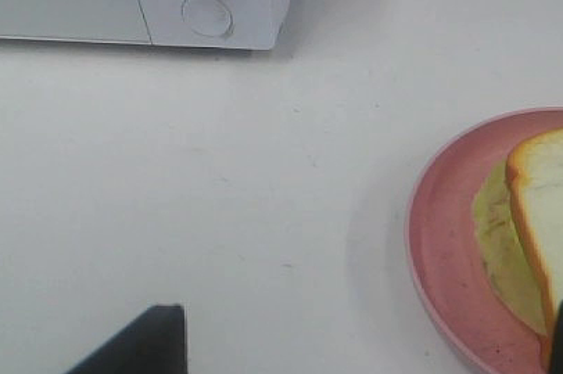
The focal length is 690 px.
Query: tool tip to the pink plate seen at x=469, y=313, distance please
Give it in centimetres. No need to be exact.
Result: 28 cm
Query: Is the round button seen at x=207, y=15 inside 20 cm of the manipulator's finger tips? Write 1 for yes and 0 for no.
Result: 0
